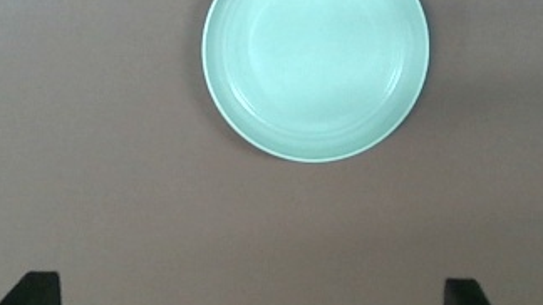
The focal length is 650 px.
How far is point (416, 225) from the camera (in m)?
0.556
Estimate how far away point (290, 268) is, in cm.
56.2
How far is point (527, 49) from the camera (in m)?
0.531
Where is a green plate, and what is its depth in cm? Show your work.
Pixel: (315, 37)
Endpoints: (203, 49), (428, 49)
Apparent size = 428 − 203 = 225 px
Physical size ≈ 17.9 cm
Depth = focal length × physical size ÷ apparent size = 650 × 17.9 ÷ 225 = 51.7 cm
